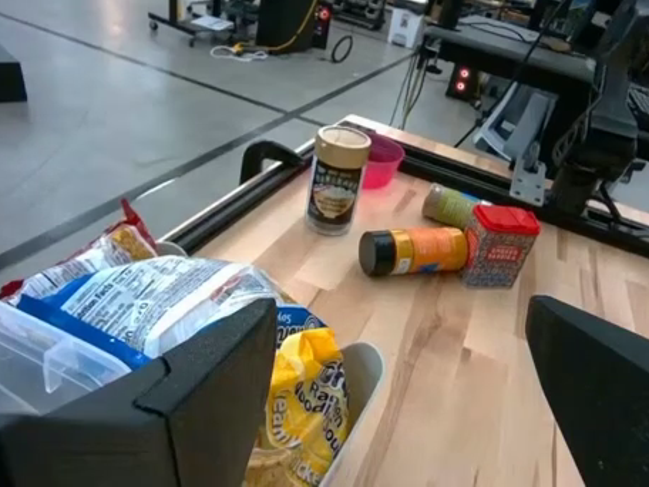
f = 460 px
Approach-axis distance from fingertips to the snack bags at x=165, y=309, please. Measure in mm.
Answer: 117 millimetres
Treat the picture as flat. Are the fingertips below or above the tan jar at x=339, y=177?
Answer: Below
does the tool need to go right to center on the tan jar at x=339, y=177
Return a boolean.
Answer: False
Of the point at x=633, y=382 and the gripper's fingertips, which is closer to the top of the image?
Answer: The gripper's fingertips
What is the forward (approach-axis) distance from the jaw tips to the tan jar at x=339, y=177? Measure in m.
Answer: 0.384 metres
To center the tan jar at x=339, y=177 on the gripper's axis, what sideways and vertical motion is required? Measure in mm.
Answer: 35 millimetres left, then 54 millimetres down
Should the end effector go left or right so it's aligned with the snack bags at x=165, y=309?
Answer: Left
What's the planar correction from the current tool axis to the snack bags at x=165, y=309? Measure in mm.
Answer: 113 millimetres left, then 64 millimetres down
